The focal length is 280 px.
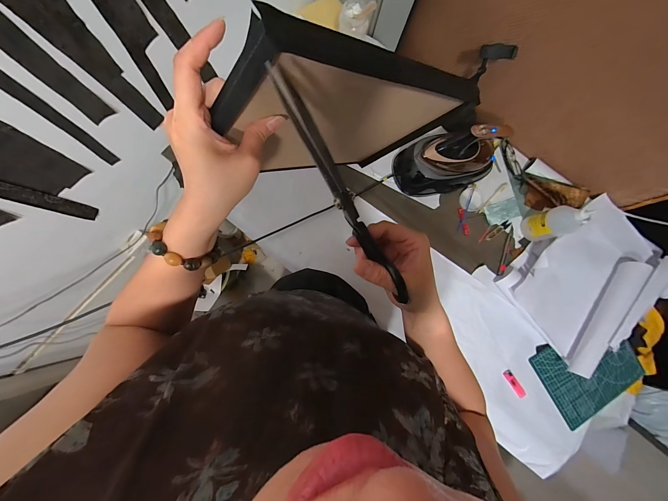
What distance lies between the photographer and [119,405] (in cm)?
19.2

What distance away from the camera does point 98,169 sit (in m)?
0.702

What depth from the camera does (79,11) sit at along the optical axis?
0.472 meters

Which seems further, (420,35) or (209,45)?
(420,35)

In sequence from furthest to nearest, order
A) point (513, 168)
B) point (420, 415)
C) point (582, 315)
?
point (513, 168), point (582, 315), point (420, 415)

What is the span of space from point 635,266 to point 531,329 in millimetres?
313

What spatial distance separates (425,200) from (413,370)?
25.58 inches

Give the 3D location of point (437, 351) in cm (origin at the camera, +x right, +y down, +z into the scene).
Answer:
(13.0, 12.7, 35.3)

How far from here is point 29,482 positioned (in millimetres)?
149

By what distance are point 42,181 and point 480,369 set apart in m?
1.172

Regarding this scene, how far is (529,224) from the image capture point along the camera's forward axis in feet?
2.696

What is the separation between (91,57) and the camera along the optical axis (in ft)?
1.728

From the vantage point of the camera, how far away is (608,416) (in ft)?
3.461

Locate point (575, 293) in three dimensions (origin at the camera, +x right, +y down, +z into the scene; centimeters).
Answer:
(69.3, 12.4, 80.9)

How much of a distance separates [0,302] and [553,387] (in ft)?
5.088

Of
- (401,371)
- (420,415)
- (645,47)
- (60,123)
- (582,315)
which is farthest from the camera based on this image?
(582,315)

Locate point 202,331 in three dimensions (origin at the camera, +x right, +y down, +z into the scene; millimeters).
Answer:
(-126, 78, 271)

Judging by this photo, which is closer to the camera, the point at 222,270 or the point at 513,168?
the point at 513,168

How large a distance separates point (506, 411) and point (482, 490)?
2.345ft

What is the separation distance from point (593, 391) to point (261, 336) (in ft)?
3.322

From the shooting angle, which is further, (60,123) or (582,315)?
(582,315)

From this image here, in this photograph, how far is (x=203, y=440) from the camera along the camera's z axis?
17.8cm

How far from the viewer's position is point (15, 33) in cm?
43.4
